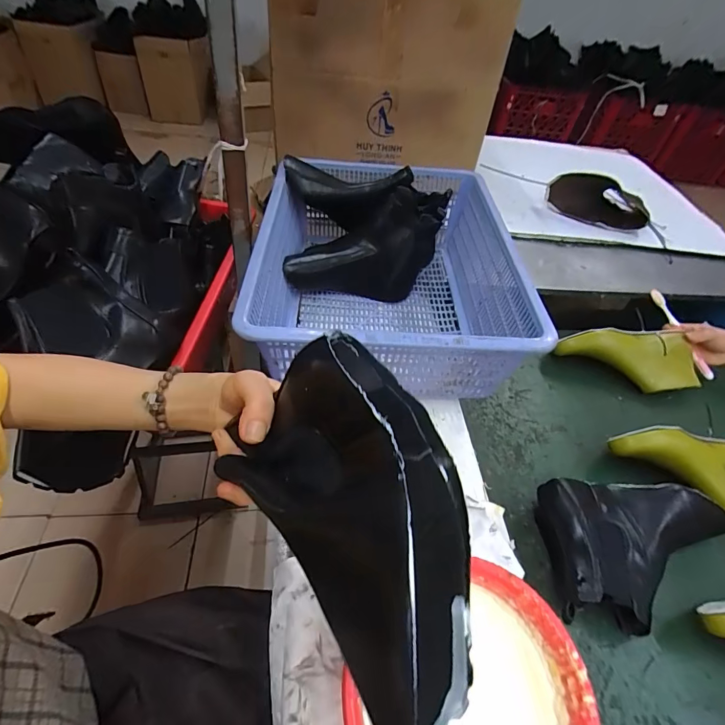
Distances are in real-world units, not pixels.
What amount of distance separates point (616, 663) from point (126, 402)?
0.56 m

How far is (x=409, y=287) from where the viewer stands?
72.7 centimetres

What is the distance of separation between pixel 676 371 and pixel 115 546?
4.465 ft

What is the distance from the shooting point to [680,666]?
43.7cm

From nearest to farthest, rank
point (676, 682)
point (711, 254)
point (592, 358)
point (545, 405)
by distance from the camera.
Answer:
point (676, 682) < point (545, 405) < point (592, 358) < point (711, 254)

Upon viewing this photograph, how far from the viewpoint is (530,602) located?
1.183 ft

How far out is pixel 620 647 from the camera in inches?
17.38

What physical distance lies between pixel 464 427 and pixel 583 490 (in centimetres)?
16.3

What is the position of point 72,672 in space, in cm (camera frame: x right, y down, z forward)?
(-18.8, 20.1, 26.3)

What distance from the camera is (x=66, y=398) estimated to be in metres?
0.36

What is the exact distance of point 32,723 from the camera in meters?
0.22

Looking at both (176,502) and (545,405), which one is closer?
(545,405)

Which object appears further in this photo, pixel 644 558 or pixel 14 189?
pixel 14 189

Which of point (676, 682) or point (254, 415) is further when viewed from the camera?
point (676, 682)

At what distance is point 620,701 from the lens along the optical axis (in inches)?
16.10

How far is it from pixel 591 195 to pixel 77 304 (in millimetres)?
1091

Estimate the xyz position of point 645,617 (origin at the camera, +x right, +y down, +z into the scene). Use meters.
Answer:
(0.301, 0.271, 0.431)

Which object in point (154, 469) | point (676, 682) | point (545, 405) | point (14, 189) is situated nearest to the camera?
point (676, 682)

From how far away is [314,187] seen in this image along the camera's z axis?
2.336ft

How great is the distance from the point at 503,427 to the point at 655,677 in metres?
0.32

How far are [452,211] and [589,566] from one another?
64.7 cm

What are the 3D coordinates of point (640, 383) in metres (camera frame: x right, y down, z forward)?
(0.485, 0.036, 0.708)

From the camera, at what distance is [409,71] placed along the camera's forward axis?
2.868ft
